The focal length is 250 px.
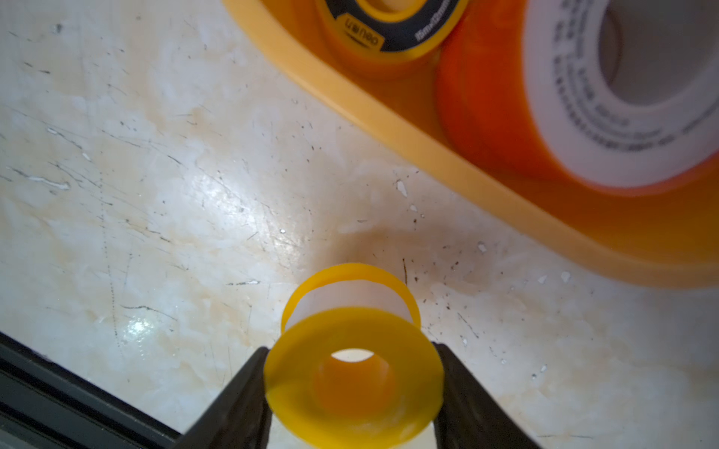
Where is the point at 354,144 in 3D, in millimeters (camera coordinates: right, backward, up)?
(1, -115, 31)

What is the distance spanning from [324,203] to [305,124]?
35 mm

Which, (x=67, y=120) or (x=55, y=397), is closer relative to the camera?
(x=67, y=120)

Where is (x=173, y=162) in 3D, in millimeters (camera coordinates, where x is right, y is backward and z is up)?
(-83, -118, 24)

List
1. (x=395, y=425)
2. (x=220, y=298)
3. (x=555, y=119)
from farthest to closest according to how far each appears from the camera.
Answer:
(x=220, y=298)
(x=395, y=425)
(x=555, y=119)

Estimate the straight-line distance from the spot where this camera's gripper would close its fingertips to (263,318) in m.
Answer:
0.064

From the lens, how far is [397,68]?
0.308 ft

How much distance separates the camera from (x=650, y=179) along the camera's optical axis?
66 mm

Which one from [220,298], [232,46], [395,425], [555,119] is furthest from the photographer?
[220,298]

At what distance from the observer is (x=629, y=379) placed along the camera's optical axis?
0.474ft

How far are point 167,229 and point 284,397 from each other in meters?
0.097

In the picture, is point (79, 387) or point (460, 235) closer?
point (460, 235)

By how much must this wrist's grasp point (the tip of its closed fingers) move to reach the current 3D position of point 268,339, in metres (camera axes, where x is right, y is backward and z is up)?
(-0.047, -0.045, -0.013)

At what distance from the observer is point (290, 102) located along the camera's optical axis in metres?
0.112

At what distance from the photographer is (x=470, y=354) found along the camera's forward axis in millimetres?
141

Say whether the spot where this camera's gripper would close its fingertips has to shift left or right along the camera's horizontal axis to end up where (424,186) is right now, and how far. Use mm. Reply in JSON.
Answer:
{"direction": "right", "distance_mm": 34}

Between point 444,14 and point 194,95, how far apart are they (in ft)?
0.346

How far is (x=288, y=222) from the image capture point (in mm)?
124

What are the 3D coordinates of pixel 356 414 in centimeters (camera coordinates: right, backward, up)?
(0.2, -8.3, -6.1)

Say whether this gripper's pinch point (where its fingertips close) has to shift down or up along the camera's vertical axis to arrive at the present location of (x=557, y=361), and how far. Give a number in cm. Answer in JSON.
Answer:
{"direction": "down", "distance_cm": 2.6}

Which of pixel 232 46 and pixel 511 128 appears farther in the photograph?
pixel 232 46

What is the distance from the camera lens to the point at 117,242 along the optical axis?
0.128m

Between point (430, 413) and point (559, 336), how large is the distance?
107 millimetres

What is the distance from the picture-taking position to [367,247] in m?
0.127

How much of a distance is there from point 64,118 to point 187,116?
56 mm

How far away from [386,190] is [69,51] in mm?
148

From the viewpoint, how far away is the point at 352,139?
0.115 metres
